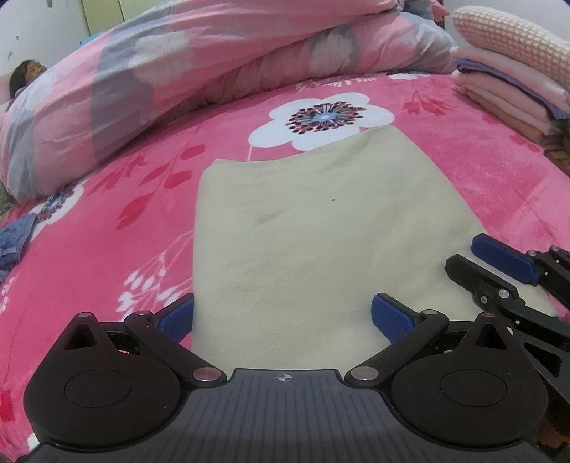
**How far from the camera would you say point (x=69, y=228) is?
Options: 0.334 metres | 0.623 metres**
0.334 metres

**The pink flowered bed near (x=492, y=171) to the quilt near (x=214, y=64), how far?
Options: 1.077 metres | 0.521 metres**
0.521 metres

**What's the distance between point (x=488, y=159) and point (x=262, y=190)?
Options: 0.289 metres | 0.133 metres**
0.289 metres

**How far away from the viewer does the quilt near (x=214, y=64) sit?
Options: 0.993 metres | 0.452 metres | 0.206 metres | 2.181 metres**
0.452 metres

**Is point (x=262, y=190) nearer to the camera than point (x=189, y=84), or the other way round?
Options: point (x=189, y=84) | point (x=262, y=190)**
point (x=262, y=190)

